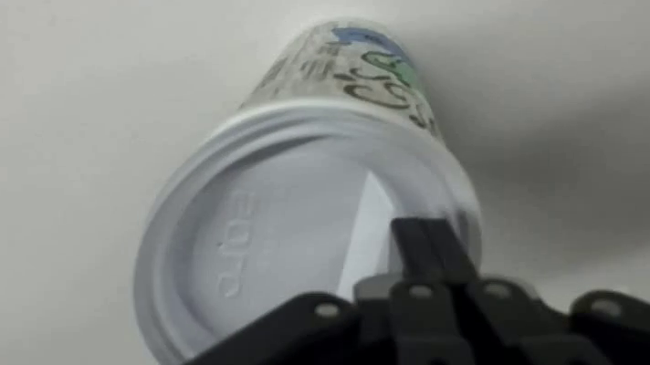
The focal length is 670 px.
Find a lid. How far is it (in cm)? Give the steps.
Position in the image: (277, 204)
Opposite edges: (136, 265), (452, 155)
Apparent size = √((452 - 136)² + (265 - 155)²) = 335 px
True size ≈ 8.6 cm
Depth = focal length × true size / apparent size = 670 × 8.6 / 335 = 17.2 cm
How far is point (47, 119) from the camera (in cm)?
31.6
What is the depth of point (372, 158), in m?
0.173
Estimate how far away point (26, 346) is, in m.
0.401
